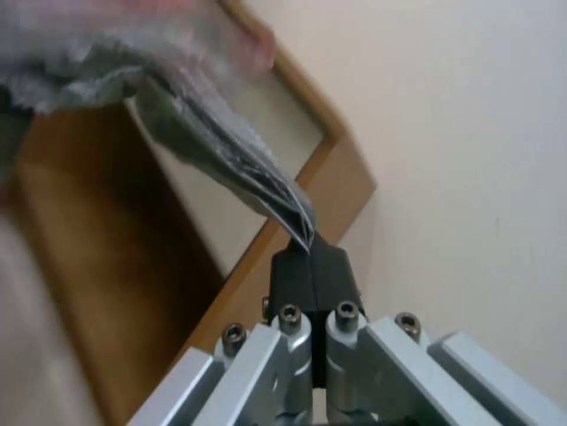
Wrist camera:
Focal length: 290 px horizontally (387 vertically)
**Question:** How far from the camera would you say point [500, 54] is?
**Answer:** About 48.8cm from the camera.

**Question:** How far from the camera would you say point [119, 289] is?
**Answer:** About 47.9cm from the camera.

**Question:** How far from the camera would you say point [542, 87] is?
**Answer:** About 46.3cm from the camera.

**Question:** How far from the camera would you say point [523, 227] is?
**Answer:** About 46.3cm from the camera.

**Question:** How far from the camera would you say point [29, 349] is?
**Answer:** About 39.9cm from the camera.

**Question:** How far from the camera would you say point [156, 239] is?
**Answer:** About 62.8cm from the camera.

